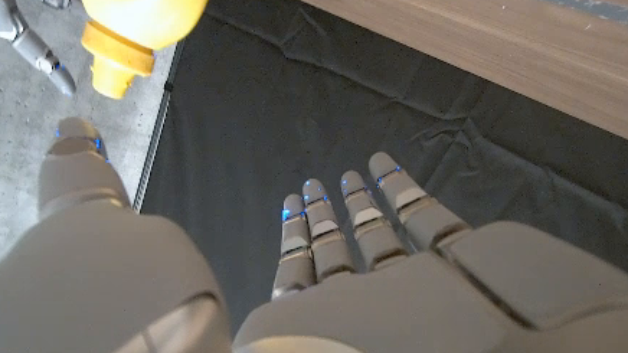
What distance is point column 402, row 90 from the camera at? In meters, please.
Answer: 0.572 meters
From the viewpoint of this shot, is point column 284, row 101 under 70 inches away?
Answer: yes
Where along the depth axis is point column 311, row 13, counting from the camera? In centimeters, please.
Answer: 68.4 centimeters
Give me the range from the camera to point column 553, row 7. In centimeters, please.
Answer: 26.8 centimeters
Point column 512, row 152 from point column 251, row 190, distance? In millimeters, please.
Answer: 506 millimeters
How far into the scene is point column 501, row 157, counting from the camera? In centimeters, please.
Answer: 48.8 centimeters
